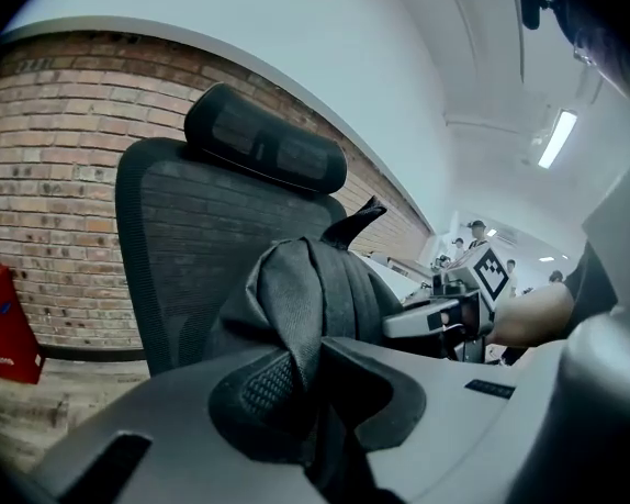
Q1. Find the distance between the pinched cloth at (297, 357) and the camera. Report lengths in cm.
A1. About 8.5 cm

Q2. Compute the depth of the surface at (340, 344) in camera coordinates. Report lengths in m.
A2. About 0.093 m

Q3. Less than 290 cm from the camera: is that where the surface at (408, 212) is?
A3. Yes

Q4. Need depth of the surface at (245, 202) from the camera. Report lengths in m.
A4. About 0.296 m

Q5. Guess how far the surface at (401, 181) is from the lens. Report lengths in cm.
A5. About 120.9 cm

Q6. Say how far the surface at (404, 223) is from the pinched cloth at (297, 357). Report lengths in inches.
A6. About 84.8 in

